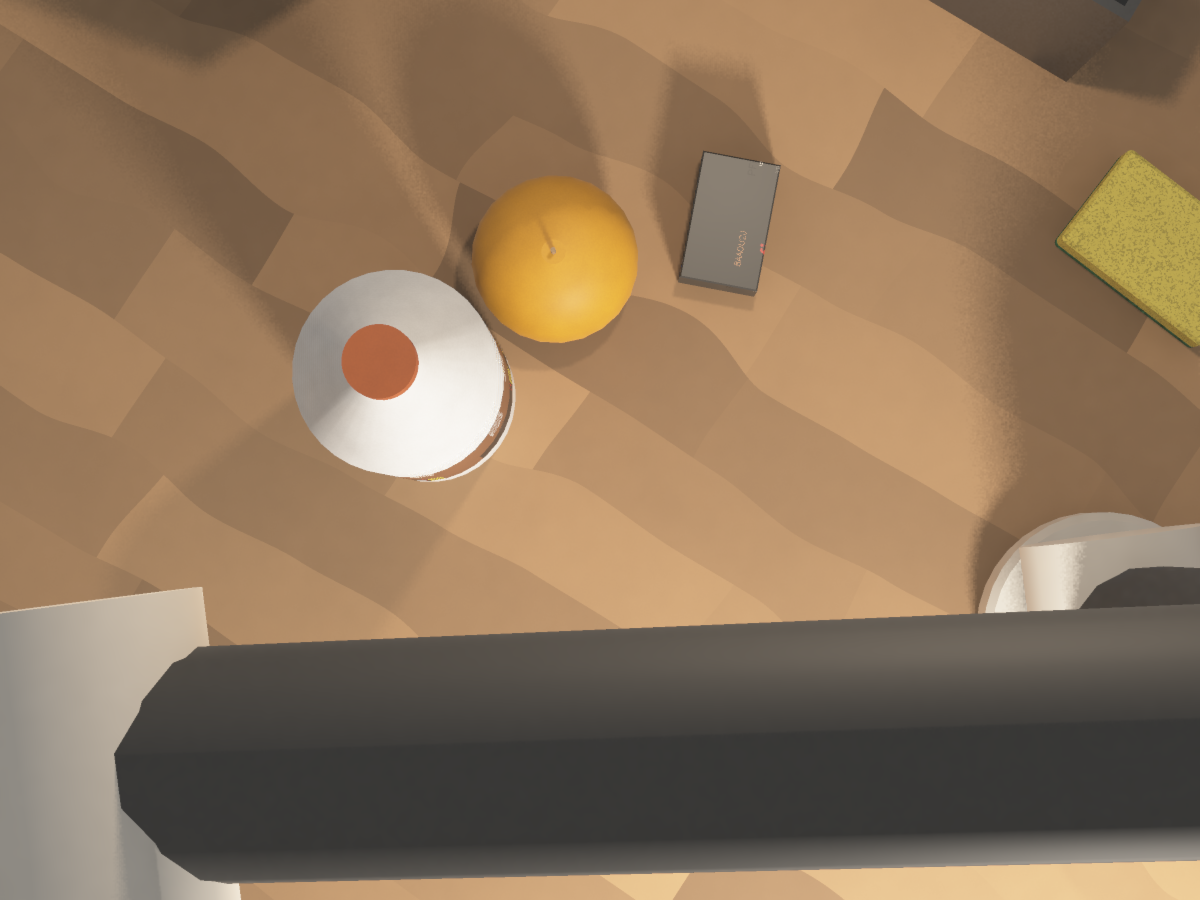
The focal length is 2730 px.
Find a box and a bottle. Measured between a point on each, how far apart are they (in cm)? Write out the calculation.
Box: at (729, 223), depth ≈ 137.3 cm
Bottle: at (403, 378), depth ≈ 109.3 cm
Difference in the image plane ≈ 16.7 cm
Depth difference = 137.3 − 109.3 = 28.0 cm
Total distance = √(difference in the image plane² + depth difference²) = √(16.7² + 28.0²) = 32.6 cm
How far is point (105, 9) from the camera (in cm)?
141.0
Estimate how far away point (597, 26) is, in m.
1.409
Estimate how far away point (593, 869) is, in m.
0.784
